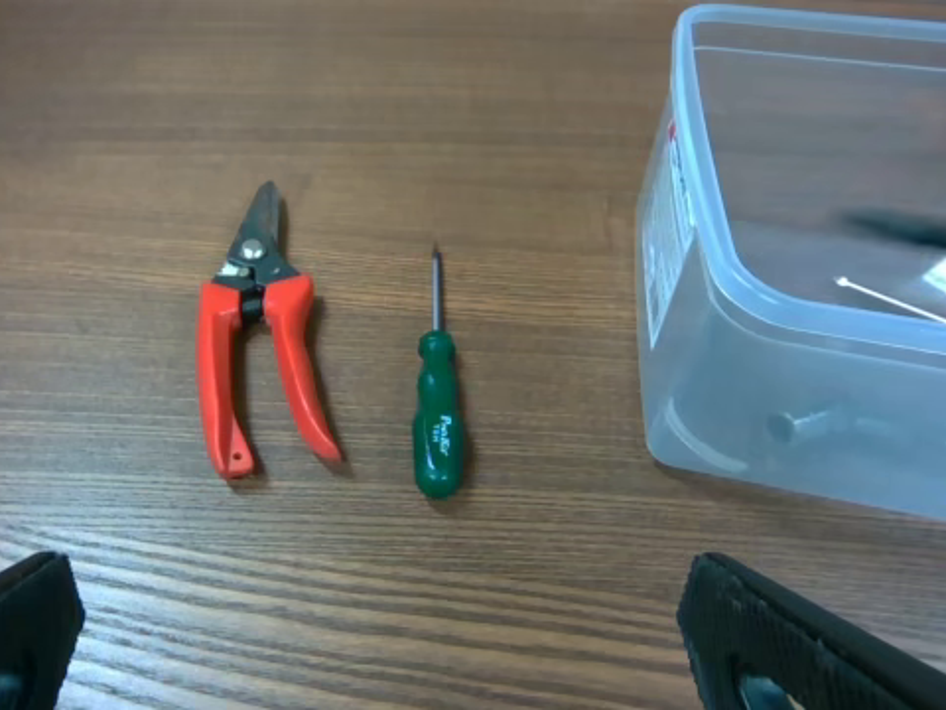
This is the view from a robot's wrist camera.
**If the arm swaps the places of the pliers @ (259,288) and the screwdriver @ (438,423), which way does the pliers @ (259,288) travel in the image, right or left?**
Right

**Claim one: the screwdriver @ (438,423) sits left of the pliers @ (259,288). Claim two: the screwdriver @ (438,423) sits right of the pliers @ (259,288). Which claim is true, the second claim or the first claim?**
The second claim

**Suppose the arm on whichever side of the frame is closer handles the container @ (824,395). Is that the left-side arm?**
No

